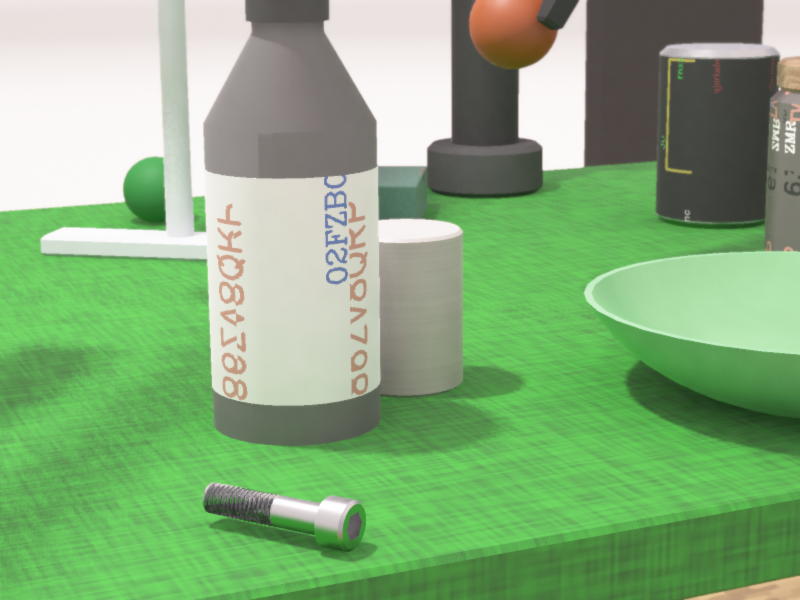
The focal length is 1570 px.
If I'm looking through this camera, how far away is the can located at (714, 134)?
Around 0.962 m.
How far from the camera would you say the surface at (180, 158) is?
Around 0.890 m.
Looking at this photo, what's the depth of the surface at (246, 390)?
Around 0.565 m.
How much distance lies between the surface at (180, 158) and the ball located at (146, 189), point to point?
Around 0.112 m.
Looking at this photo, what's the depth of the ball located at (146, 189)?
Around 0.995 m.
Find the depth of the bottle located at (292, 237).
Around 0.548 m.
